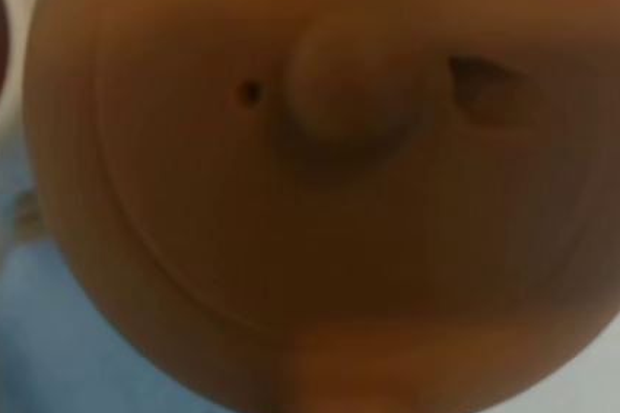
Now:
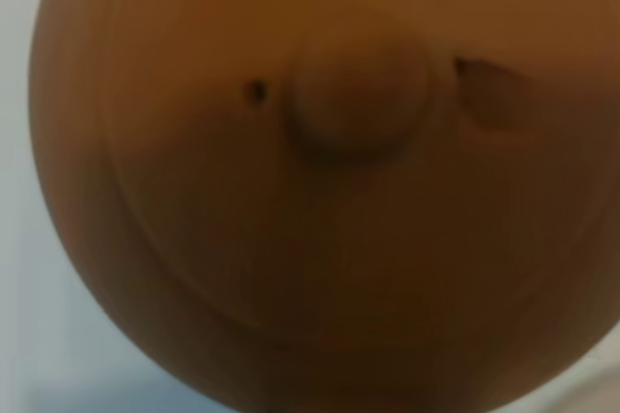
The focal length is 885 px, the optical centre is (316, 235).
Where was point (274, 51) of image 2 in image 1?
moved
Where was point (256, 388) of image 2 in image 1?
on the gripper
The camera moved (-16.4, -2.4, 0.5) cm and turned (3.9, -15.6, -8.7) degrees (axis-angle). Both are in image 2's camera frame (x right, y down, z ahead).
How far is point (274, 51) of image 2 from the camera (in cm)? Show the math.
Match in image 1: it moved, so can't triangulate
Estimated depth ~ 9.1 cm
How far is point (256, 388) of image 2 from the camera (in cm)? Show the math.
Match in image 1: it moves with the camera, so can't triangulate
Estimated depth ~ 10.1 cm
